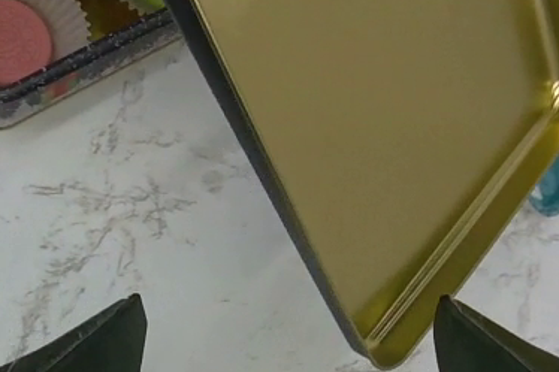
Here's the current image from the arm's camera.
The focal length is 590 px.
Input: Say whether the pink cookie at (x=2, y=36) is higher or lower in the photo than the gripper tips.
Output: higher
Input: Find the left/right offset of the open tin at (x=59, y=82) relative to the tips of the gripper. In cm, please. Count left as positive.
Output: +10.4
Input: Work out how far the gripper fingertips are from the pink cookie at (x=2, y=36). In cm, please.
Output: 21.9
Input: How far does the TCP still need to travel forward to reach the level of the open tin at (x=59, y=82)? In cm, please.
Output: 14.5
